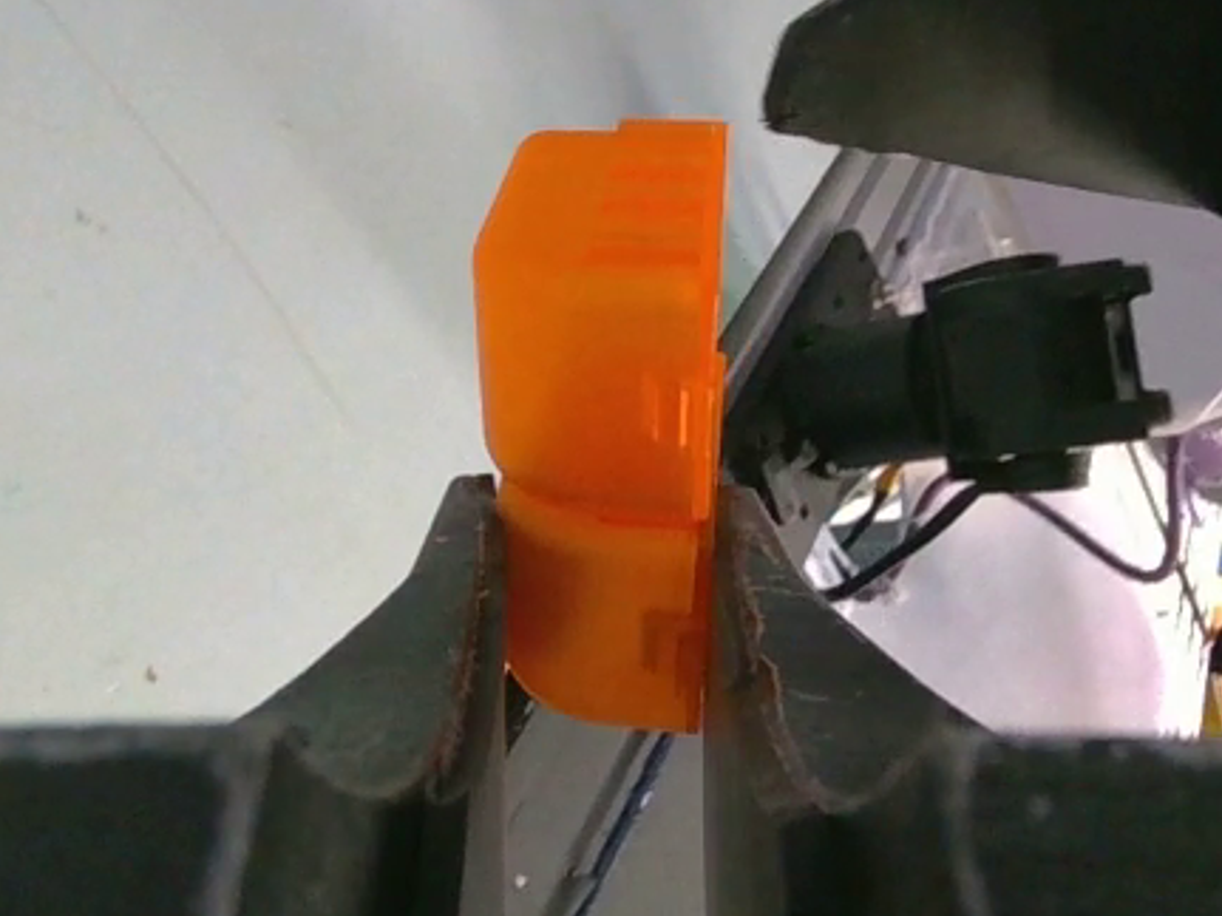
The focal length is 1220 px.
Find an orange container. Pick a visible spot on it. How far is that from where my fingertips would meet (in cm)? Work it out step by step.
Where the fingertips would meet: at (627, 509), depth ≈ 14.9 cm
Orange container: at (602, 231), depth ≈ 11.3 cm
Forward = object depth - fingertip depth = 11.3 - 14.9 = -3.6 cm
Right of the fingertips ≈ -0.2 cm
Down from the fingertips ≈ -3.0 cm
Distance = sqrt(forward^2 + right^2 + down^2) = sqrt((-3.6)^2 + (-0.2)^2 + (-3.0)^2) = 4.7 cm
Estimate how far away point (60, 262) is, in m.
0.293
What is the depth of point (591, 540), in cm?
11.6
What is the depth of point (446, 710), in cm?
7.9
